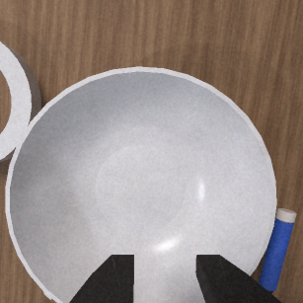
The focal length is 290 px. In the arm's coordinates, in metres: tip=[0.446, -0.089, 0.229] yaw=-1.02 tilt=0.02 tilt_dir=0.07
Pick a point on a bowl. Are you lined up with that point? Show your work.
Bowl: pixel (140, 189)
Going straight down, the gripper lands at: (148, 185)
Error right in the picture ≈ -0.007 m
Error up in the picture ≈ -0.002 m
Picture right, in the arm's axes = (cos(yaw), sin(yaw)) = (cos(-1.02), sin(-1.02)) = (0.523, -0.852)
Picture up, in the arm's axes = (-sin(yaw), cos(yaw)) = (0.852, 0.523)
Move = error right · picture right + error up · picture up = -0.007 · (0.523, -0.852) + (-0.002) · (0.852, 0.523) = (-0.005, 0.005) m
Target = tip + move = (0.446, -0.089) + (-0.005, 0.005) = (0.441, -0.084) m
Distance to move = √((-0.005)² + 0.005²) = 0.007 m
Lined up (within 0.02 m)? 0.007 < 0.02, so yes
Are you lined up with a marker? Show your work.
Marker: pixel (276, 249)
Going straight down, the gripper lands at: (148, 185)
Error right in the picture ≈ 0.110 m
Error up in the picture ≈ -0.054 m
Picture right, in the arm's axes = (cos(yaw), sin(yaw)) = (cos(-1.02), sin(-1.02)) = (0.523, -0.852)
Picture up, in the arm's axes = (-sin(yaw), cos(yaw)) = (0.852, 0.523)
Move = error right · picture right + error up · picture up = 0.110 · (0.523, -0.852) + (-0.054) · (0.852, 0.523) = (0.012, -0.122) m
Target = tip + move = (0.446, -0.089) + (0.012, -0.122) = (0.458, -0.211) m
Distance to move = √(0.012² + (-0.122)²) = 0.123 m
Lined up (within 0.02 m)? 0.123 ≥ 0.02, so no
